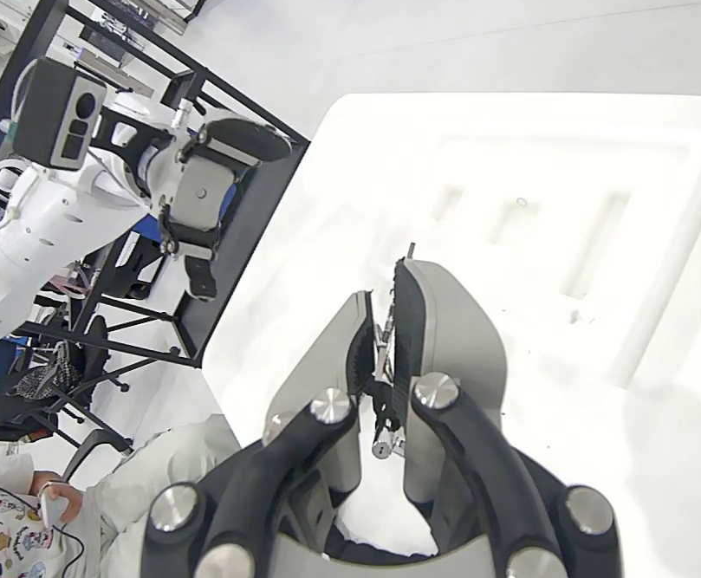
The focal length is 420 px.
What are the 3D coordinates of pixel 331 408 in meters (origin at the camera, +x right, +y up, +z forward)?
(-0.004, -0.024, 0.085)

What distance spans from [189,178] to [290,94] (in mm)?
2031

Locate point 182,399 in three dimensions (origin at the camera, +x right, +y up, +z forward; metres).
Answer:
(-0.816, -0.528, 2.091)

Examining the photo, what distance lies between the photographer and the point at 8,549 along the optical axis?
0.845 meters

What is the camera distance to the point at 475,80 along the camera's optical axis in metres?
1.232

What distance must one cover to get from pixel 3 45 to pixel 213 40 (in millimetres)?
2732

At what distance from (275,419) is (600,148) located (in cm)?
37.6

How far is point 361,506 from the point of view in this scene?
445 mm

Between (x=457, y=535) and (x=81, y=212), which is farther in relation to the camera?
(x=81, y=212)

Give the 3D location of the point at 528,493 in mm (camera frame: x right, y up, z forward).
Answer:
(29, -34, 65)

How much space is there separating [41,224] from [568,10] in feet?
4.283

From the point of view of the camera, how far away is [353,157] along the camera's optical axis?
2.177 ft

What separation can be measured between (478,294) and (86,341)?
1.117 metres

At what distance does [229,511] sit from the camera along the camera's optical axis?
2.70 inches

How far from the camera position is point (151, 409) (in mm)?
2307

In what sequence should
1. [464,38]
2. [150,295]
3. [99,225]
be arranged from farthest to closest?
[150,295] > [464,38] > [99,225]

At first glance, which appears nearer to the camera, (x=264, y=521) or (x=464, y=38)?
(x=264, y=521)

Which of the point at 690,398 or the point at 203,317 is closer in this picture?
the point at 690,398

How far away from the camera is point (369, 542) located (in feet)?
1.382

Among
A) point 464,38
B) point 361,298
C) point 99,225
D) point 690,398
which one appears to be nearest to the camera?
point 361,298

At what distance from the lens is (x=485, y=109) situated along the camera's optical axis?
466 mm

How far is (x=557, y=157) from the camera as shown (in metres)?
0.369

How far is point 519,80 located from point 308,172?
2.474 feet
